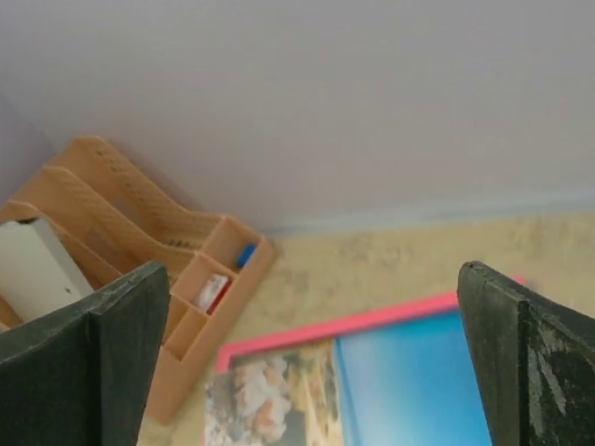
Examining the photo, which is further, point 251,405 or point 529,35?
point 251,405

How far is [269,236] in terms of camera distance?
92.7 cm

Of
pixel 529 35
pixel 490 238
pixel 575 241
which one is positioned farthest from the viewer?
pixel 490 238

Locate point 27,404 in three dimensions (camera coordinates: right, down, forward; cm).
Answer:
(-4.2, 2.8, 7.9)

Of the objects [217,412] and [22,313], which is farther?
[22,313]

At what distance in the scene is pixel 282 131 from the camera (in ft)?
2.487

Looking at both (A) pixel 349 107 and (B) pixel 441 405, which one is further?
(A) pixel 349 107

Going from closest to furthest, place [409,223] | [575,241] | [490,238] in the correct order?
[575,241]
[490,238]
[409,223]

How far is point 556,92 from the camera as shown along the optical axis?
0.578 metres

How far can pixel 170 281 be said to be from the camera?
0.937 meters

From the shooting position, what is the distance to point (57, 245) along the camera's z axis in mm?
682

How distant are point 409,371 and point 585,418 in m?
0.561

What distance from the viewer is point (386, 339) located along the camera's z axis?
2.155 ft

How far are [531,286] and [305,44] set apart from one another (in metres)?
0.417

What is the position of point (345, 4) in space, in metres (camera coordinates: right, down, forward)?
(0.057, -0.256, 0.584)

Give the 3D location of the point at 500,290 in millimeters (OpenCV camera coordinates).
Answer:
(47, 16, 116)

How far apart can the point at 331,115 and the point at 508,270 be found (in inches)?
12.46

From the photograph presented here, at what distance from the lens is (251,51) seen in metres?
0.673

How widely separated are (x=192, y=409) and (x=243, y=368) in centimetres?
9.3

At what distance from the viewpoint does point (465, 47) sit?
0.574m

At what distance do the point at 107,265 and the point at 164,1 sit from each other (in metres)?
0.482

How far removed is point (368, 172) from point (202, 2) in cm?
32.8

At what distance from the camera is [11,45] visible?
809 mm
